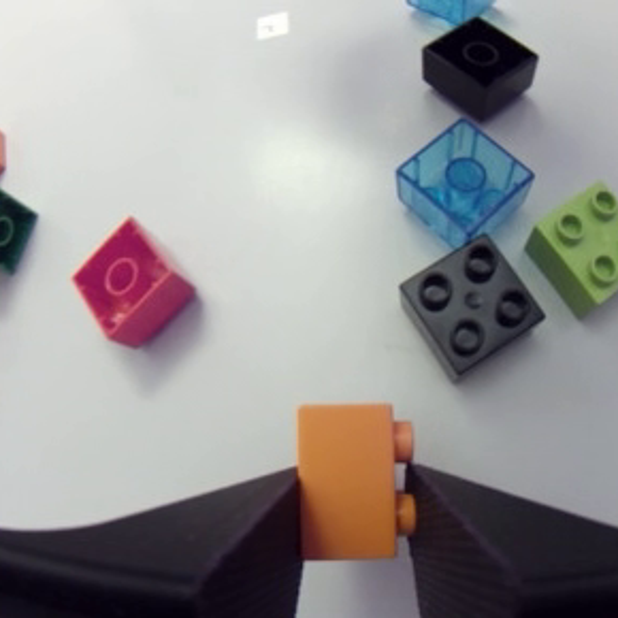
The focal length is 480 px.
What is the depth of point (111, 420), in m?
0.161
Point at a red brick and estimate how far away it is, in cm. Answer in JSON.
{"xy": [133, 278], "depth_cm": 15.5}
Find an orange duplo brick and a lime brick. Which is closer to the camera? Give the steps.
Orange duplo brick: pixel (348, 480), depth: about 9.6 cm
Lime brick: pixel (595, 235), depth: about 13.5 cm
Depths: 9.6 < 13.5
Answer: orange duplo brick
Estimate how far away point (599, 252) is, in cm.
13.0
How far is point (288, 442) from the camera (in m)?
0.152
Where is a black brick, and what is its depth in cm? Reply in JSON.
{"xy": [472, 305], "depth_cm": 13.4}
